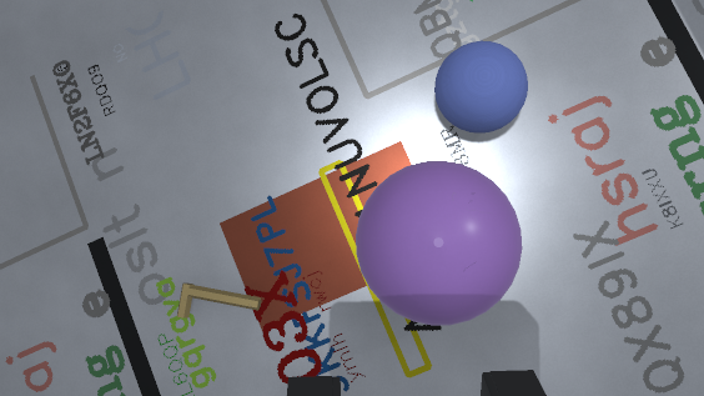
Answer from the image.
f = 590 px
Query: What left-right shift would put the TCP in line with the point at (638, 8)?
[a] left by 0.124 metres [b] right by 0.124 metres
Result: [b] right by 0.124 metres
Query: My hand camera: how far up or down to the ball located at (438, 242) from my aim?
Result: up by 0.005 metres
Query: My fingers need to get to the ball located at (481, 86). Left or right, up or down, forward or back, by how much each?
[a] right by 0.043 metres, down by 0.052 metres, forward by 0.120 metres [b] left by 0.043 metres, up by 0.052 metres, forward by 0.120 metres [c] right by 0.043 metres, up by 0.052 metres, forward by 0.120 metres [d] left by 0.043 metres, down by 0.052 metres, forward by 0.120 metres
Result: [c] right by 0.043 metres, up by 0.052 metres, forward by 0.120 metres
